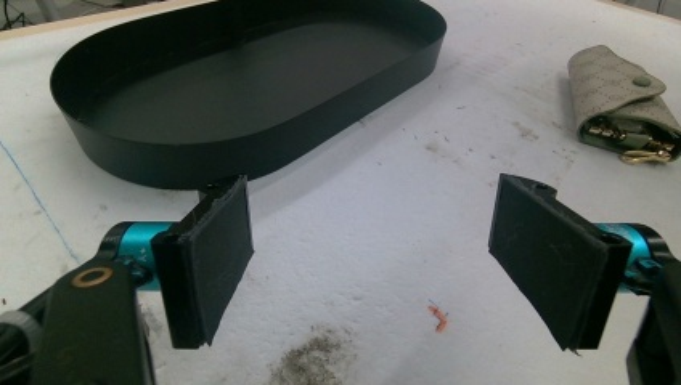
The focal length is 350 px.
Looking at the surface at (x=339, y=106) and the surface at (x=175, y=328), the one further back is the surface at (x=339, y=106).
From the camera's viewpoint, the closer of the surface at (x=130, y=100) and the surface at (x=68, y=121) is the surface at (x=68, y=121).
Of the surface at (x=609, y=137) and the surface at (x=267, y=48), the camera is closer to the surface at (x=609, y=137).
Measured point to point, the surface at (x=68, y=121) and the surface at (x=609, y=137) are 0.322 m apart.
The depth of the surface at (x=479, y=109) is 0.262 m.
